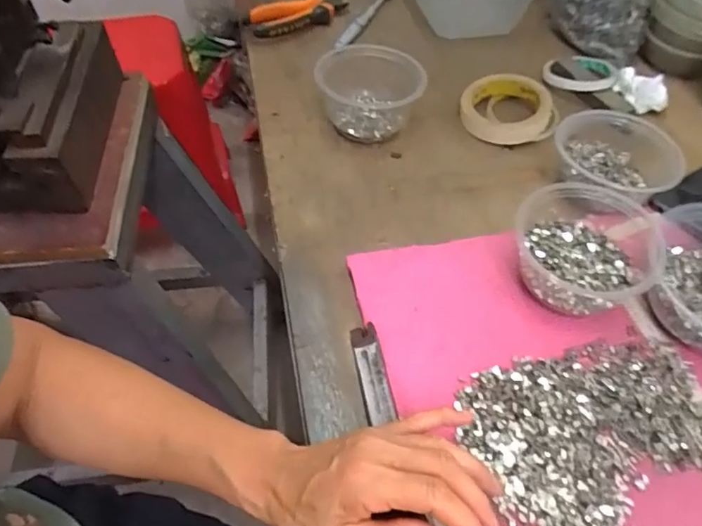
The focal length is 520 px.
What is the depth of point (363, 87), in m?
0.545
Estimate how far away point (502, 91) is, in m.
0.591
